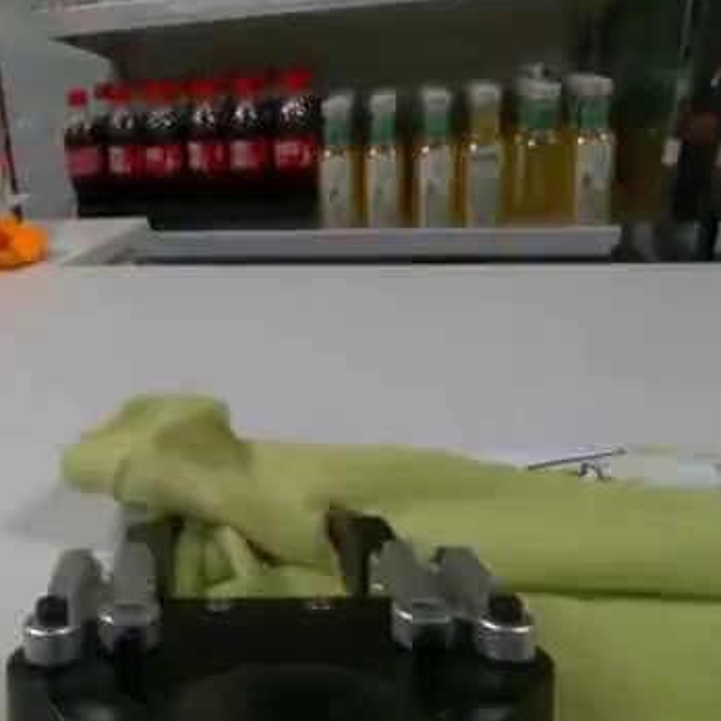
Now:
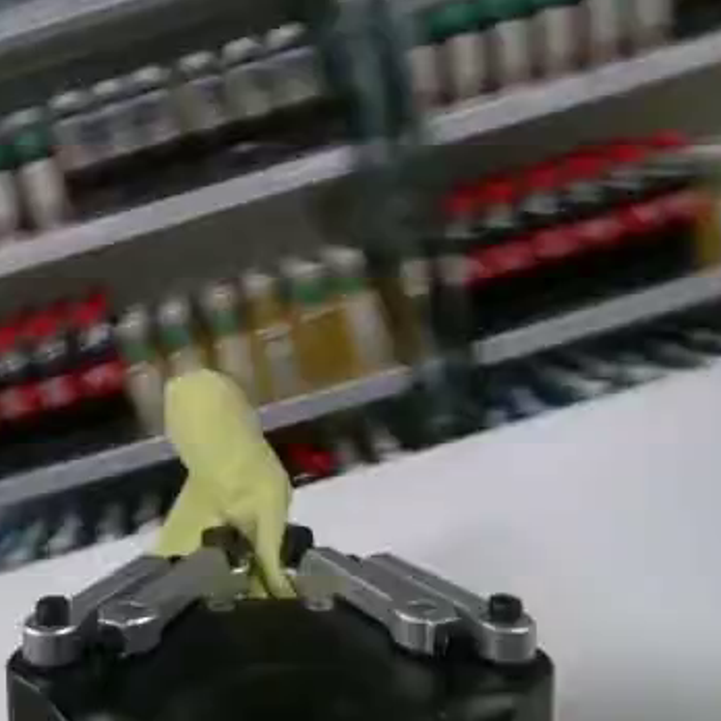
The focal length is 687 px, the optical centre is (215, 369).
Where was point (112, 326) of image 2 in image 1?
[314, 105]
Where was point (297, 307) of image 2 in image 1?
[520, 129]
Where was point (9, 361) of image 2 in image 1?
[202, 117]
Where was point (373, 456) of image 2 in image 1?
hidden
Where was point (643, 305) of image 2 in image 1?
out of view
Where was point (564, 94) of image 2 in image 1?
out of view
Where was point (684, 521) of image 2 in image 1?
out of view
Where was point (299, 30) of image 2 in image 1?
out of view
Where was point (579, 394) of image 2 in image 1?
out of view
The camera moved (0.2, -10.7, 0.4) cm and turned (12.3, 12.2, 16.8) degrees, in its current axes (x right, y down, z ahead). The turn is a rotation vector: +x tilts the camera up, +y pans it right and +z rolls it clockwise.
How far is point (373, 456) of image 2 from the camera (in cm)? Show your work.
Match in image 1: hidden, so can't triangulate
Depth ~ 120.4 cm
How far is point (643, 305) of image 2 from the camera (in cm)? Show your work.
Match in image 1: out of view, so can't triangulate
Depth ~ 109.1 cm
